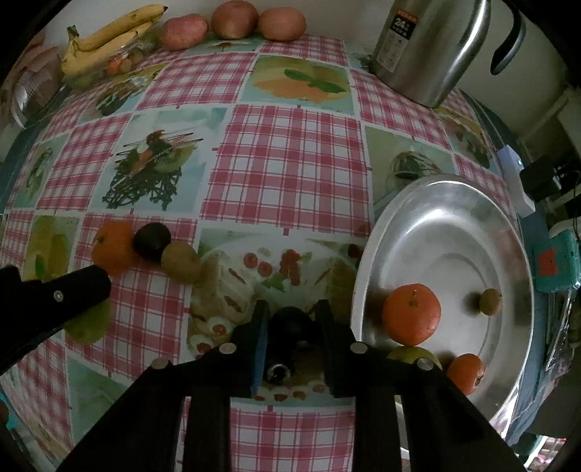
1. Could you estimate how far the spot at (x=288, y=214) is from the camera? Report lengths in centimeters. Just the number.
15.2
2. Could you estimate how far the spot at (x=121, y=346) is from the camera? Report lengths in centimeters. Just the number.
11.5
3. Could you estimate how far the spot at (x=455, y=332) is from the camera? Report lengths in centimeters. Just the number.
14.0
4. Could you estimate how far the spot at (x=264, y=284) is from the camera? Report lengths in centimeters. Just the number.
13.9
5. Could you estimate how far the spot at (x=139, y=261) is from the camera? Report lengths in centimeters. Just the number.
13.3
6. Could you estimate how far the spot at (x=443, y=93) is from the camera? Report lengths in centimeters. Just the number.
19.3
